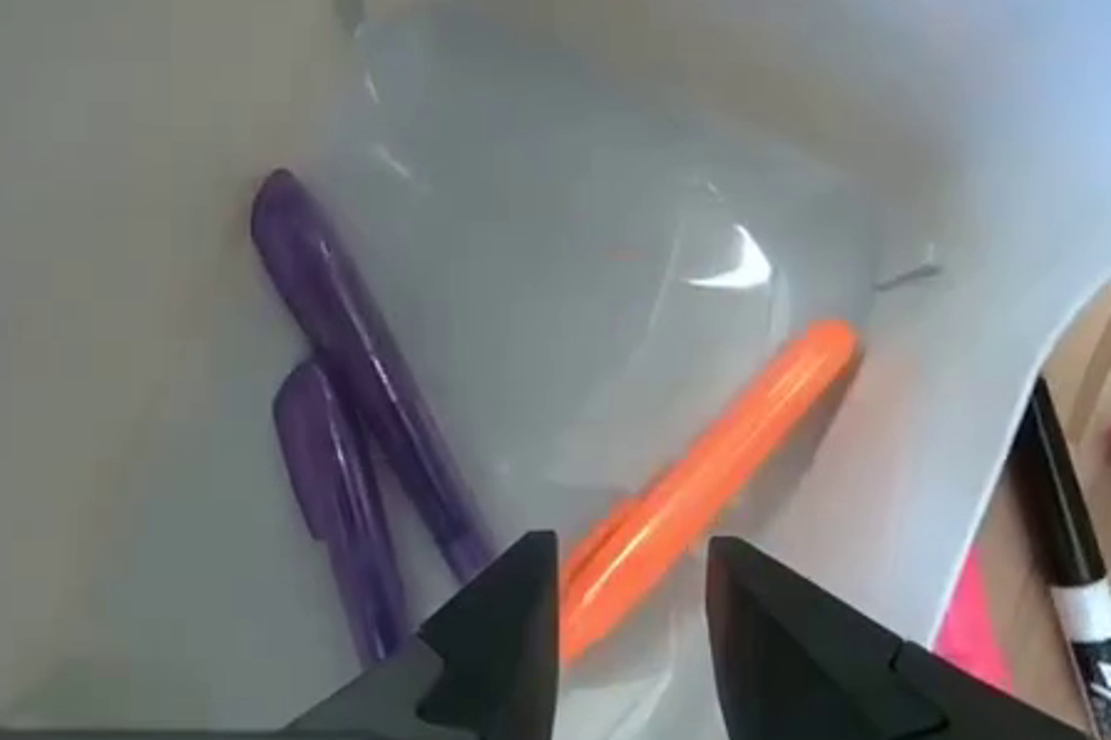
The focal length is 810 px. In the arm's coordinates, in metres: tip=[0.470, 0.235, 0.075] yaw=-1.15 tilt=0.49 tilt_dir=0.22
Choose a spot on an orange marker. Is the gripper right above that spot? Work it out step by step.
Orange marker: pixel (707, 490)
Where the gripper would land: (607, 569)
Gap right in the image: about 0.020 m
Gap up in the image: about 0.015 m
Image right, in the arm's axes = (cos(yaw), sin(yaw)) = (cos(-1.15), sin(-1.15)) = (0.408, -0.913)
Image up, in the arm's axes = (-sin(yaw), cos(yaw)) = (0.913, 0.408)
Move = gap right * image right + gap up * image up = 0.020 * (0.408, -0.913) + 0.015 * (0.913, 0.408) = (0.022, -0.012) m
Target = tip + move = (0.470, 0.235) + (0.022, -0.012) = (0.492, 0.223) m
Distance to move = sqrt(0.022^2 + (-0.012)^2) = 0.025 m
Lined up (within 0.02 m)? 0.025 >= 0.02, so no
